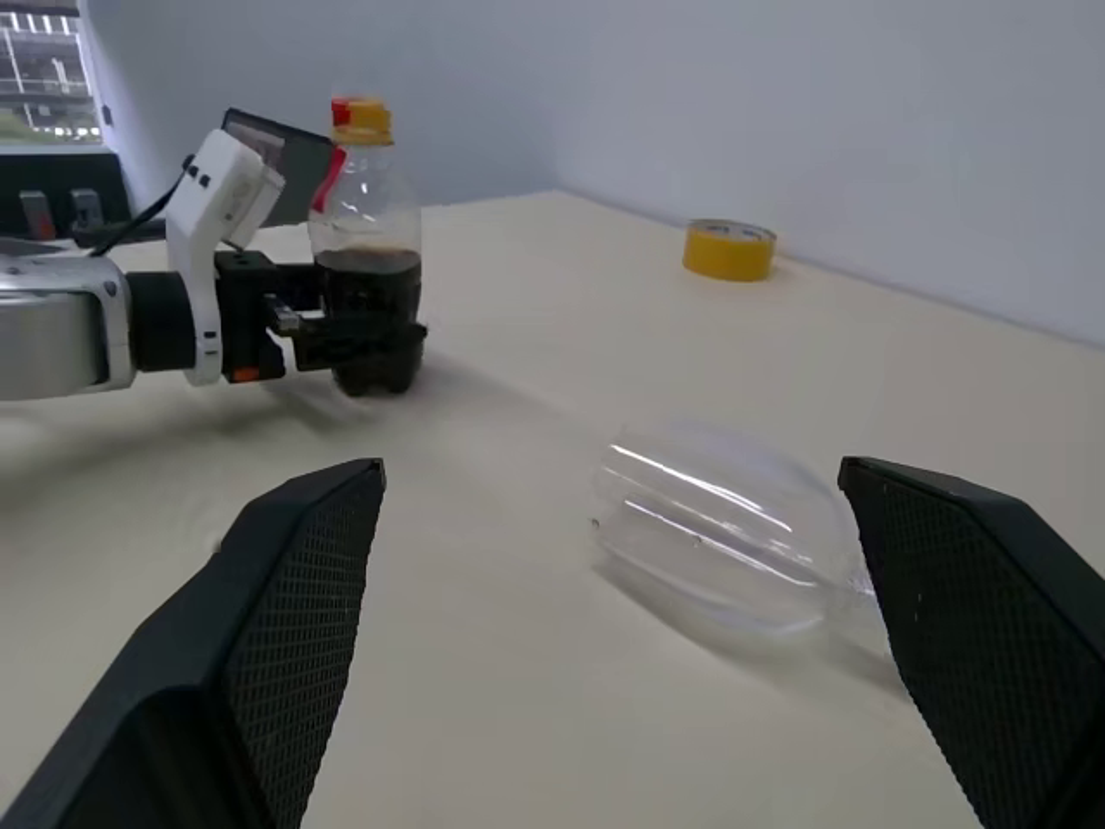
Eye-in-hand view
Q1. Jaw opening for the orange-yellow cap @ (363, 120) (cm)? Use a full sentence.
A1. The estimated width of the orange-yellow cap @ (363, 120) is 3.0 cm.

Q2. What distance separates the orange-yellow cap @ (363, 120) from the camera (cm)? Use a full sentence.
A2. The camera sees the orange-yellow cap @ (363, 120) at a depth of 35.6 cm.

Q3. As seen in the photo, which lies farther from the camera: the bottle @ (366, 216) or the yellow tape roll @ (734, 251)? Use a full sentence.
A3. Seen from the camera, of the bottle @ (366, 216) and the yellow tape roll @ (734, 251) the further one is the yellow tape roll.

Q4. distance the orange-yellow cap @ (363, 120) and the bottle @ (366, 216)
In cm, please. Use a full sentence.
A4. The distance separating the orange-yellow cap @ (363, 120) and the bottle @ (366, 216) is roughly 5.0 cm.

